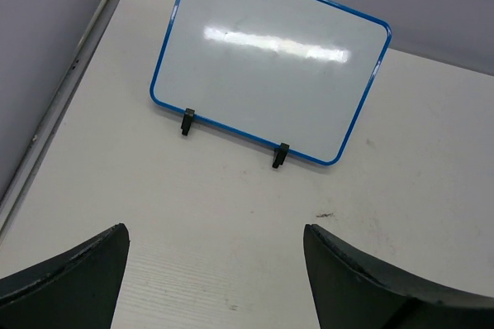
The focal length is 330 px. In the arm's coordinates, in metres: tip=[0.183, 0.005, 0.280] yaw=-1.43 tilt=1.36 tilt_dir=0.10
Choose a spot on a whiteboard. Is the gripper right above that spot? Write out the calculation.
Whiteboard: pixel (276, 69)
Spot straight below the gripper: (184, 310)
Offset right in the image ≈ 0.101 m
Offset up in the image ≈ 0.318 m
Image right, in the arm's axes = (cos(yaw), sin(yaw)) = (cos(-1.43), sin(-1.43)) = (0.140, -0.990)
Image up, in the arm's axes = (-sin(yaw), cos(yaw)) = (0.990, 0.140)
Move = offset right × image right + offset up × image up = 0.101 × (0.140, -0.990) + 0.318 × (0.990, 0.140) = (0.329, -0.055) m
Goal = tip + move = (0.183, 0.005) + (0.329, -0.055) = (0.512, -0.050) m
Length of the move = √(0.329² + (-0.055)²) = 0.334 m
Lined up (within 0.02 m)? 0.334 ≥ 0.02, so no
